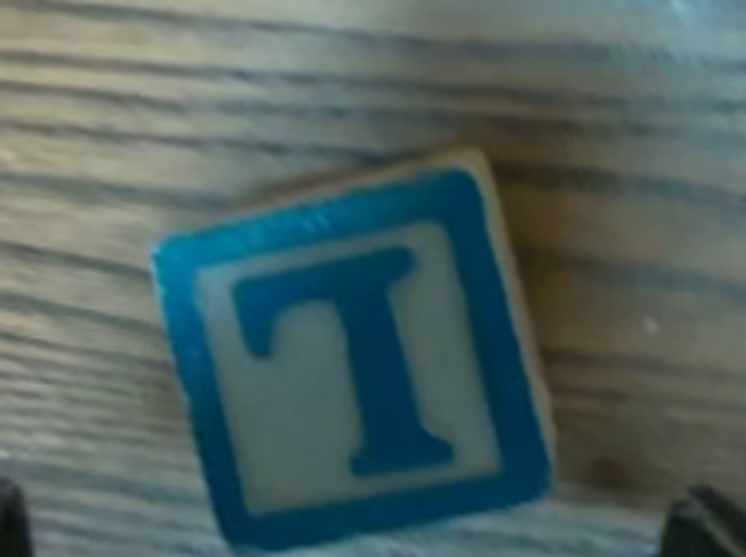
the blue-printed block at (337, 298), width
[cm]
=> ~3.0 cm
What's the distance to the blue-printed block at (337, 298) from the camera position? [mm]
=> ~89 mm
